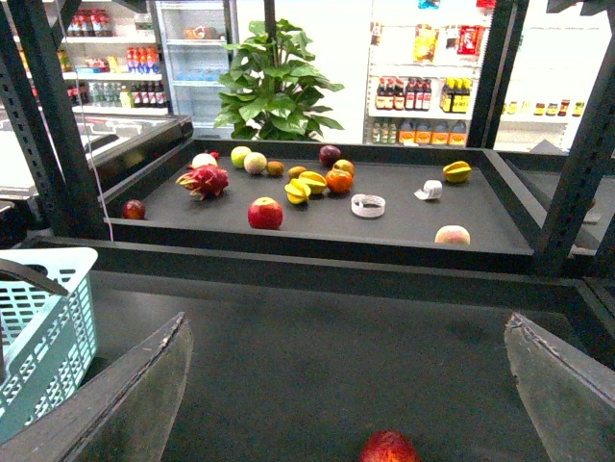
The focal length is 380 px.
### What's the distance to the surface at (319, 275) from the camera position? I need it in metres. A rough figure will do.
Approximately 0.78 m.

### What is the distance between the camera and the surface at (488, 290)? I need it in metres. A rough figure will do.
Approximately 0.74 m.

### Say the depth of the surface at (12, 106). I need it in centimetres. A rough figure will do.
Approximately 73 cm.

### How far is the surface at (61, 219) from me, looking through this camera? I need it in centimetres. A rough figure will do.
Approximately 85 cm.

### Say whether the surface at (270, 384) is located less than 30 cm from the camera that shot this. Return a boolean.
False

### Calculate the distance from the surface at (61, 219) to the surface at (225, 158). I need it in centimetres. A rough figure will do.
Approximately 71 cm.

